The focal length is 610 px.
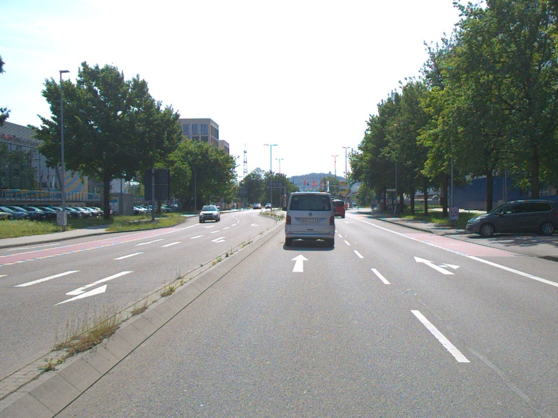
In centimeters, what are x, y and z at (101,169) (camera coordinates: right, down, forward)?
(-1661, -353, 5854)

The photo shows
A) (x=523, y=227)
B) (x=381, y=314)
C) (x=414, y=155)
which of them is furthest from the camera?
(x=414, y=155)

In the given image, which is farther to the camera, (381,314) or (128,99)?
(128,99)

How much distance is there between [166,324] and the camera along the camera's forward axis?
25.5ft

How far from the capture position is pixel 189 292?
9.98m

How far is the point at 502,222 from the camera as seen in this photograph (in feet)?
96.1

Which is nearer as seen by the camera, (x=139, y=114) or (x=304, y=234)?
(x=304, y=234)

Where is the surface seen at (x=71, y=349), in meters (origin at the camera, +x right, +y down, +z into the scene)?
(-1.92, 1.25, 5.83)

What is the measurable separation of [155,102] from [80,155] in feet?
27.0

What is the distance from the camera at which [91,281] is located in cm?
1302

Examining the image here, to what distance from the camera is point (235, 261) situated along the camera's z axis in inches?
616

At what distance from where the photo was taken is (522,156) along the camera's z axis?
128 feet

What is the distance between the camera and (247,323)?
8.04 m

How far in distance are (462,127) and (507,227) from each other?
13798 mm

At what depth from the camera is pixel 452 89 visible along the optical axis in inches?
1618

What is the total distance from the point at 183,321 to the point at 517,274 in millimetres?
8852

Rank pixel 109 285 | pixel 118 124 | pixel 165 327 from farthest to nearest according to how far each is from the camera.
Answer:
1. pixel 118 124
2. pixel 109 285
3. pixel 165 327

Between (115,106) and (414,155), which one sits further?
(414,155)

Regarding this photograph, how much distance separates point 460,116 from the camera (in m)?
36.4

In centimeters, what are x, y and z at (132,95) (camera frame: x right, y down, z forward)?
(-1392, -1031, 5915)

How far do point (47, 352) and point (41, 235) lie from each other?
33666 mm

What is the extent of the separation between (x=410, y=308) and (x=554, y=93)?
94.5 feet

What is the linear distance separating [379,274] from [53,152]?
166 feet
